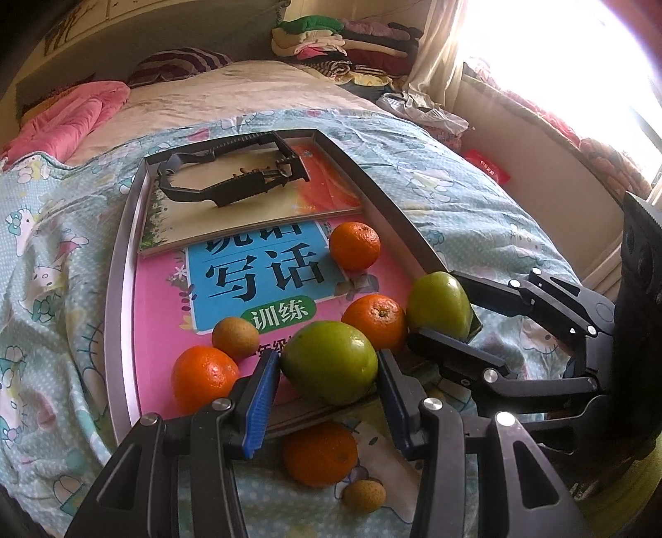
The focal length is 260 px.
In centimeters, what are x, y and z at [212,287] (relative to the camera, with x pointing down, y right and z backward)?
(-0.1, -8.2, -16.8)

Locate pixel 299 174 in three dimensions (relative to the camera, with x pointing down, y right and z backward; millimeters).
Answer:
(-106, -26, -215)

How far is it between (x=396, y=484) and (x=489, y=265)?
23.7cm

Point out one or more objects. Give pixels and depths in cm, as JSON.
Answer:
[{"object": "green mango", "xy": [329, 362], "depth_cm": 10.2}, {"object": "metal tray", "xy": [121, 265], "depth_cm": 14.5}, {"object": "small brown fruit", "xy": [236, 337], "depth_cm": 12.9}]

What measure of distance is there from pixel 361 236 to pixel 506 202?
1.045ft

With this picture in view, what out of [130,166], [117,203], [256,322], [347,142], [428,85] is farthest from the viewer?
[428,85]

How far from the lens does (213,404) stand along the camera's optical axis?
76mm

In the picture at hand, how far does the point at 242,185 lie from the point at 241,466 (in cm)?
20.6

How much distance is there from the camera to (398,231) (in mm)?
207

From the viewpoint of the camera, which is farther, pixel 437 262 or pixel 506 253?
pixel 506 253

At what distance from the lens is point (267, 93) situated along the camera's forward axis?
51.9 cm

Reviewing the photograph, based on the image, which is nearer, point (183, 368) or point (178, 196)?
point (183, 368)

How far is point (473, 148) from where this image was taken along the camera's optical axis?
1.271m

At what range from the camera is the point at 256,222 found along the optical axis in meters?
0.201

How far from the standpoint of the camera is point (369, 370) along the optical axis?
0.105 metres

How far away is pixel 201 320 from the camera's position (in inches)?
6.02

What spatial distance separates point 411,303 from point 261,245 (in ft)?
0.398

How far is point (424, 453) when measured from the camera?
64 millimetres
